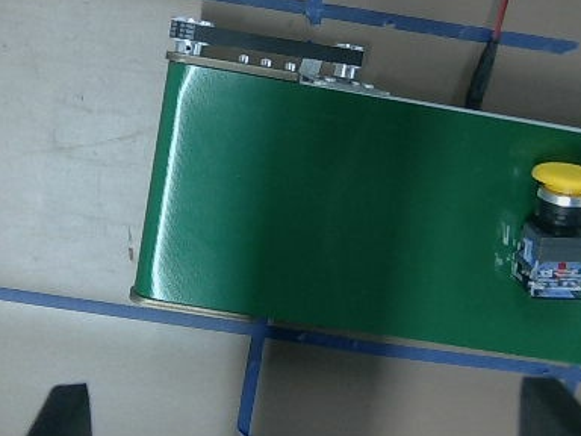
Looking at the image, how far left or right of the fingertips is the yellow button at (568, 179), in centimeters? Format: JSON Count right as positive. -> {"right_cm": 18}
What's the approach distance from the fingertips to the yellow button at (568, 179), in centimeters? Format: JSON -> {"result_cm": 26}
